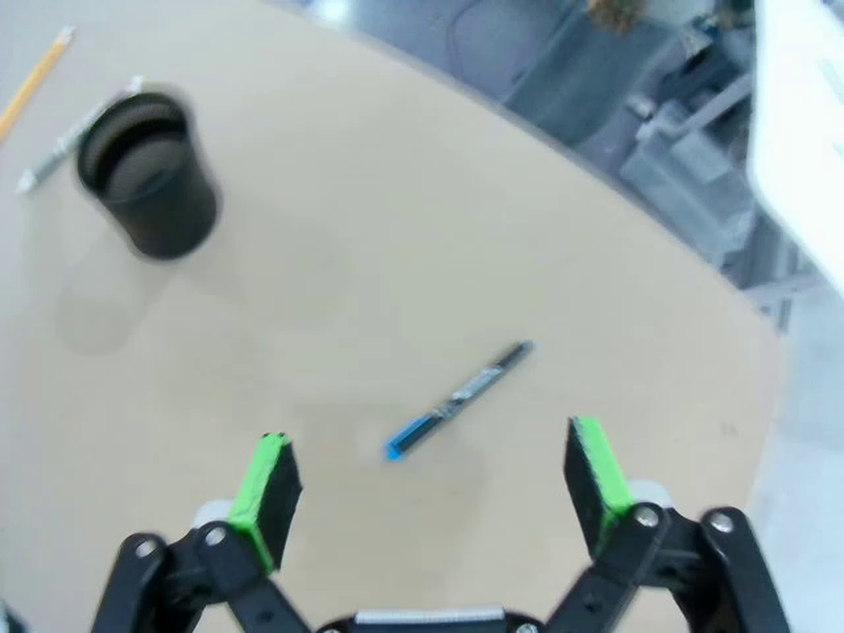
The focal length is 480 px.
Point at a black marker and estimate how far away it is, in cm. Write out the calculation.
Location: (426, 422)
Edge pixels: (385, 455), (532, 342)
Apparent size = sqrt((532 - 385)^2 + (455 - 342)^2) = 185 px
Real size ≈ 13.9 cm
Distance from the camera = focal length * real size / apparent size = 480 * 13.9 / 185 = 36.1 cm
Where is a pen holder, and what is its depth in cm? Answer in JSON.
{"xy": [139, 165], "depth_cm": 29.2}
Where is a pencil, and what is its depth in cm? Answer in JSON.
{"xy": [66, 33], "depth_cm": 33.4}
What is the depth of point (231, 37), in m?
0.368
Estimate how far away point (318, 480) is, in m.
0.311
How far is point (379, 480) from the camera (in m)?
0.320
